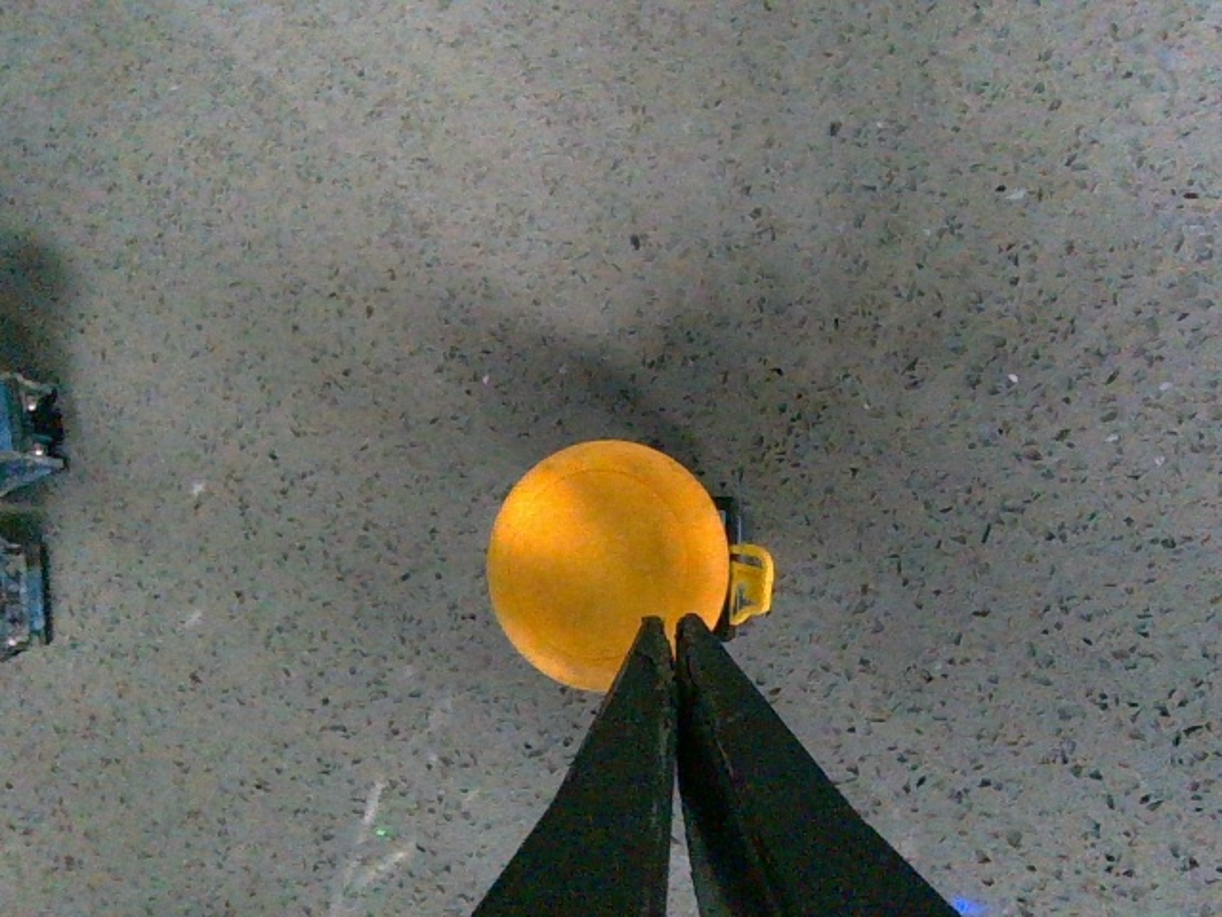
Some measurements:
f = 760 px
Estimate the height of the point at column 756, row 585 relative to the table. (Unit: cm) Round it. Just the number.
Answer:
4
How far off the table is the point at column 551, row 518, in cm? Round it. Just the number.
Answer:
7
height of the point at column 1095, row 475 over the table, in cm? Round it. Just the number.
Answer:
0
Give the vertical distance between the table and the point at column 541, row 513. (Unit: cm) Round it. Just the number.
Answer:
7
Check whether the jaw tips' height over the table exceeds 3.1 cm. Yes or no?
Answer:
Yes
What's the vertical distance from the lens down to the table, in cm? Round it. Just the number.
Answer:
18
